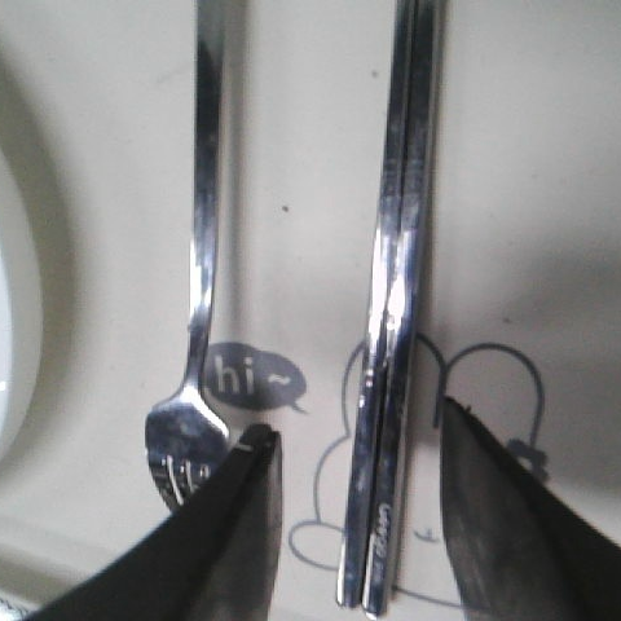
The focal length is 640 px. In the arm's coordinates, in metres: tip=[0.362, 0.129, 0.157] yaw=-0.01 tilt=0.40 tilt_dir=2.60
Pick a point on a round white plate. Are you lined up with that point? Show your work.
Round white plate: at (9, 316)
Where the gripper would land: (423, 402)
Gap right in the picture ≈ -0.096 m
Gap up in the picture ≈ 0.023 m
Picture right, in the arm's axes = (cos(yaw), sin(yaw)) = (cos(-0.01), sin(-0.01)) = (1.000, -0.010)
Picture up, in the arm's axes = (-sin(yaw), cos(yaw)) = (0.010, 1.000)
Move = gap right × picture right + gap up × picture up = -0.096 × (1.000, -0.010) + 0.023 × (0.010, 1.000) = (-0.096, 0.024) m
Target = tip + move = (0.362, 0.129) + (-0.096, 0.024) = (0.266, 0.153) m
Distance to move = √((-0.096)² + 0.024²) = 0.099 m
Lined up (within 0.02 m)? 0.099 ≥ 0.02, so no
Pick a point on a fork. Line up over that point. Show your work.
Fork: at (188, 436)
Where the gripper would land: (423, 402)
Gap right in the picture ≈ -0.056 m
Gap up in the picture ≈ -0.009 m
Picture right, in the arm's axes = (cos(yaw), sin(yaw)) = (cos(-0.01), sin(-0.01)) = (1.000, -0.010)
Picture up, in the arm's axes = (-sin(yaw), cos(yaw)) = (0.010, 1.000)
Move = gap right × picture right + gap up × picture up = -0.056 × (1.000, -0.010) + (-0.009) × (0.010, 1.000) = (-0.056, -0.008) m
Target = tip + move = (0.362, 0.129) + (-0.056, -0.008) = (0.306, 0.121) m
Distance to move = √((-0.056)² + (-0.008)²) = 0.057 m
Lined up before the move (within 0.02 m)? 0.057 ≥ 0.02, so no
